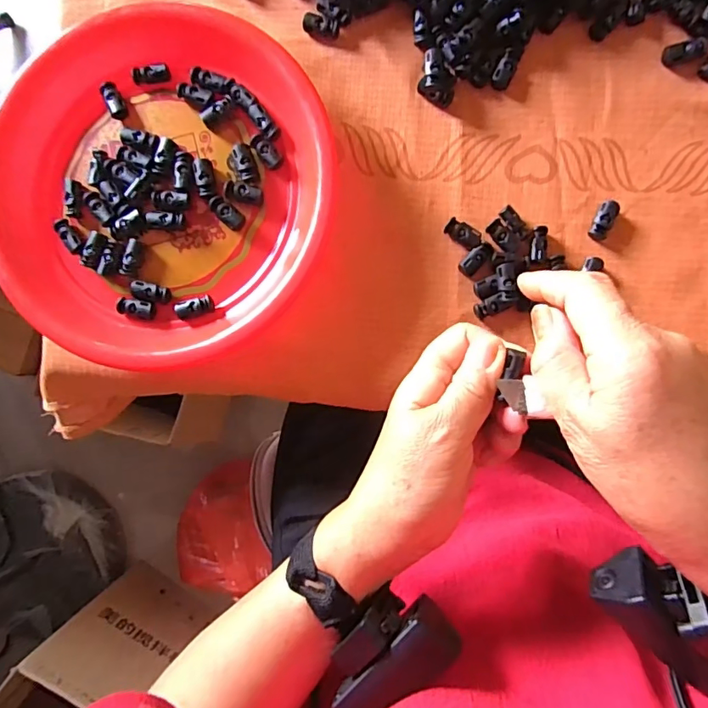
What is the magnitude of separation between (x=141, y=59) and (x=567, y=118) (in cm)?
32.0

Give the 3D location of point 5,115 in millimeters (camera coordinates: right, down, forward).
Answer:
(-254, -174, 356)

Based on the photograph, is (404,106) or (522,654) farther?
(404,106)

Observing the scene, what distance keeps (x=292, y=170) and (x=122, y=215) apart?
0.428ft

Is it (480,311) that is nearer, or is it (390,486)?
(390,486)

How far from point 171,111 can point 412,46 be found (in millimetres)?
189

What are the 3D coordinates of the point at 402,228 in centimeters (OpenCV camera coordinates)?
(3.7, -9.5, 37.5)

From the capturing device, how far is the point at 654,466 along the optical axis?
0.661ft

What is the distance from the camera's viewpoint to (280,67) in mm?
348

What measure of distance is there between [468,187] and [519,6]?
129mm

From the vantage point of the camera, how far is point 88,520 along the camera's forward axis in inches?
34.44

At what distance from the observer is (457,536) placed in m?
0.348

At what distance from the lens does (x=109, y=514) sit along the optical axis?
0.885 metres

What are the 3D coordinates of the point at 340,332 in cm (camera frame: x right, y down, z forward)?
(-1.0, -1.7, 37.7)

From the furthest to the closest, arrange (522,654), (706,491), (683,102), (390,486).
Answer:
(683,102) → (522,654) → (390,486) → (706,491)

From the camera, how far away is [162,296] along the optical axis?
36.2 centimetres

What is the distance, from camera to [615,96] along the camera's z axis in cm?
36.5

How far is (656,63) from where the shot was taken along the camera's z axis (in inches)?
14.23

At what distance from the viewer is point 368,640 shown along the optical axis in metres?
0.248

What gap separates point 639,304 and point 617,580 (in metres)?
0.204

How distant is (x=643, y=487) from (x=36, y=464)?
3.529 feet

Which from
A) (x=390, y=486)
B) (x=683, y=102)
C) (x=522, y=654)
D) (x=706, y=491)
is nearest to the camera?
(x=706, y=491)
